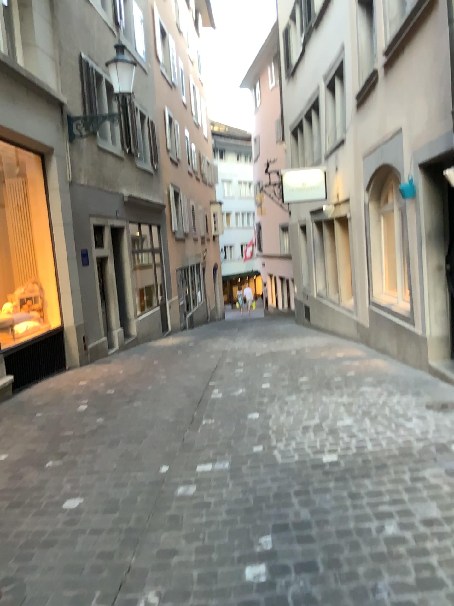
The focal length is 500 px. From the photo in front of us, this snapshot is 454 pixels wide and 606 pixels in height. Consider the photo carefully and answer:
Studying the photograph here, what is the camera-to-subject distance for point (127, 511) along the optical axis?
9.38 ft

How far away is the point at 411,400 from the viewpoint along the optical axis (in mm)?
4449

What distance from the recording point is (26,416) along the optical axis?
499 cm

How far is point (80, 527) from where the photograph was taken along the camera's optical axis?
106 inches

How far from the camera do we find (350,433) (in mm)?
3779

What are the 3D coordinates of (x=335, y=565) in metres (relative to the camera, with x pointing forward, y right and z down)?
(2.17, 0.48, 1.17)

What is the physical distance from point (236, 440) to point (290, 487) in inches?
39.8

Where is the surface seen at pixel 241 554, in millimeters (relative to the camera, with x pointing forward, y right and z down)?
(2342, 71, 1208)

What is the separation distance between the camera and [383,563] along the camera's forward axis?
2.16m

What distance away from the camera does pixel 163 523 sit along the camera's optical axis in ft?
8.85

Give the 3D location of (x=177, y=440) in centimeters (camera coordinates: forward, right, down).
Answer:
(407, -40, 117)

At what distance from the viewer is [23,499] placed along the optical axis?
306 cm

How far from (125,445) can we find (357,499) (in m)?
2.00

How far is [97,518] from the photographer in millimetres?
2789

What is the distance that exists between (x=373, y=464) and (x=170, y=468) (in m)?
1.37
